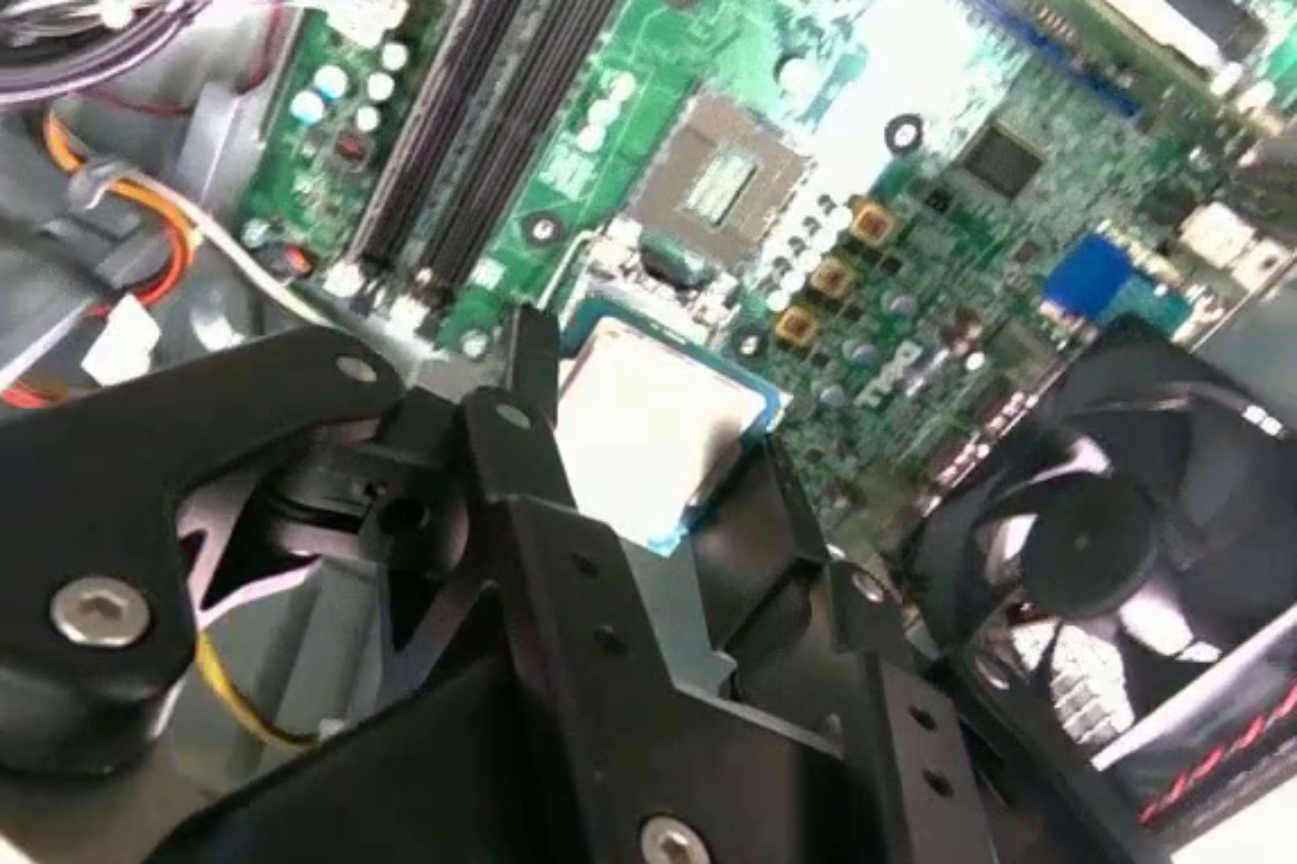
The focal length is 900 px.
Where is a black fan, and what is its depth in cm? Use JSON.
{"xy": [1132, 513], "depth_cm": 20.3}
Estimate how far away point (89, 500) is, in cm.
7.3
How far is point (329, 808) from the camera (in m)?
0.061
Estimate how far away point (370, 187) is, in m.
0.257
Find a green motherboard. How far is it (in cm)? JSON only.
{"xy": [835, 157], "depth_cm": 25.6}
